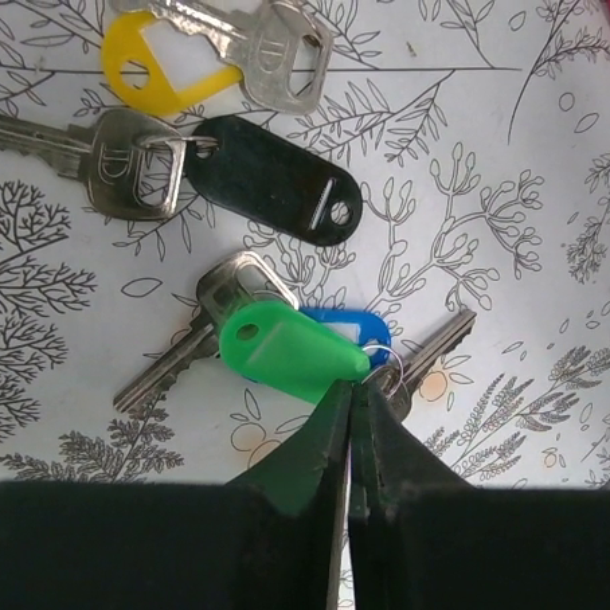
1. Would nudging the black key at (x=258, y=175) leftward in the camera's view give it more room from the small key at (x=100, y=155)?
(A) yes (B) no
B
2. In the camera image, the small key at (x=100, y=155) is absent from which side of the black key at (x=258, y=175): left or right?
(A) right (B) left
A
